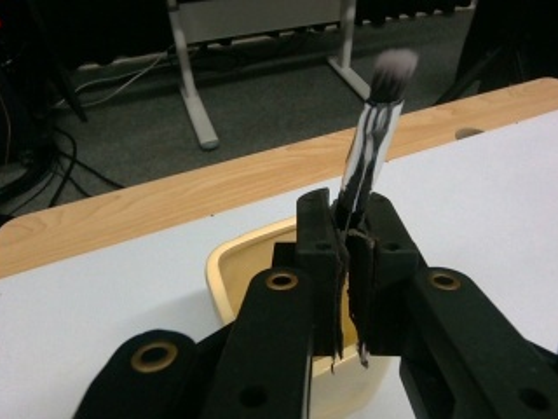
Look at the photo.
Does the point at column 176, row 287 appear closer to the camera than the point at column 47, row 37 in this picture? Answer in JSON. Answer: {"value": true}
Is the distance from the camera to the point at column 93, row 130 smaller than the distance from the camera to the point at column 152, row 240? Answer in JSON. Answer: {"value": false}
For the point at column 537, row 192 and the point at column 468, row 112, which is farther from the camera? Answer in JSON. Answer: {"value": "point at column 468, row 112"}
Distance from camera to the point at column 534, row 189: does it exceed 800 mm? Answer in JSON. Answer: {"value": false}
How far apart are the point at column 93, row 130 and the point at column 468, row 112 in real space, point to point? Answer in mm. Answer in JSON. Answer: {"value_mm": 1486}
